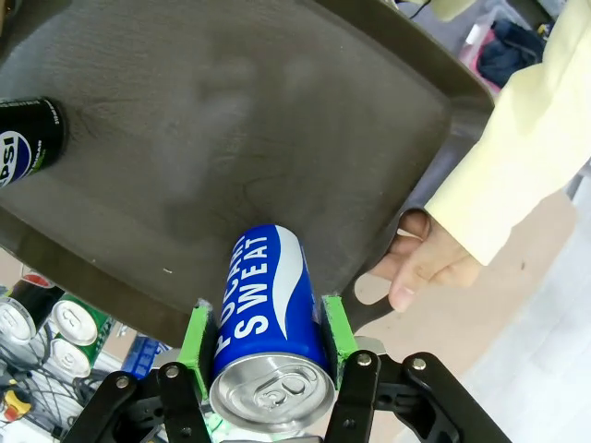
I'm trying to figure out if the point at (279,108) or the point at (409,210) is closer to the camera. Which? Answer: The point at (279,108)
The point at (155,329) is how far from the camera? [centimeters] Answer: 23.9 cm
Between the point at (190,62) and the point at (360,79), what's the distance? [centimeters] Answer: 11.4 cm
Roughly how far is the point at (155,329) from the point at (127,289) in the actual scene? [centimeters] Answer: 4.1 cm
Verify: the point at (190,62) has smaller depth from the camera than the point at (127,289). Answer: Yes
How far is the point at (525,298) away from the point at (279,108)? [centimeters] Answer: 53.7 cm
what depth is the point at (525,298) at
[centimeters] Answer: 48.8 cm
